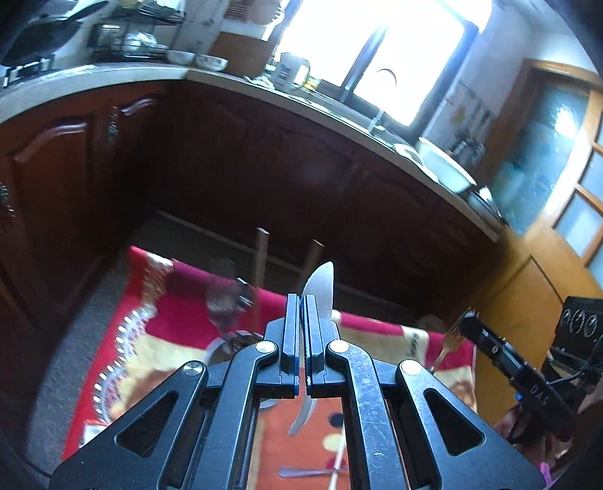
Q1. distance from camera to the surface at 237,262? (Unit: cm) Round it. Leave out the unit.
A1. 111

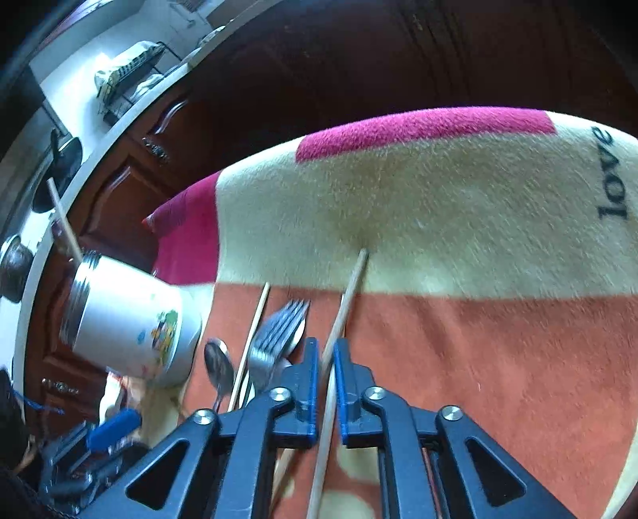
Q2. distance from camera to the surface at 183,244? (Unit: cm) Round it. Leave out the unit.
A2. 25

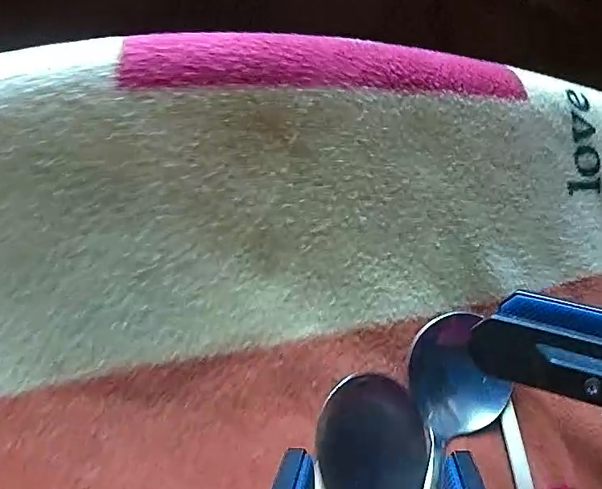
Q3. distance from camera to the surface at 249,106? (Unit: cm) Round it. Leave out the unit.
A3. 15

